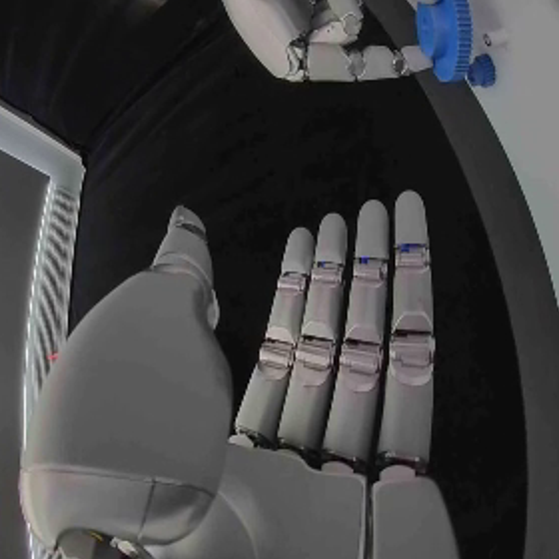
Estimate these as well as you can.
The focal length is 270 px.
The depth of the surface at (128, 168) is 93.1 cm.
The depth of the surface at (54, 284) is 101.9 cm.
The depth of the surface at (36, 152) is 101.5 cm.
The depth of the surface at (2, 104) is 80.0 cm.
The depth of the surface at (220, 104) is 71.1 cm.
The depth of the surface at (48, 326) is 95.7 cm.
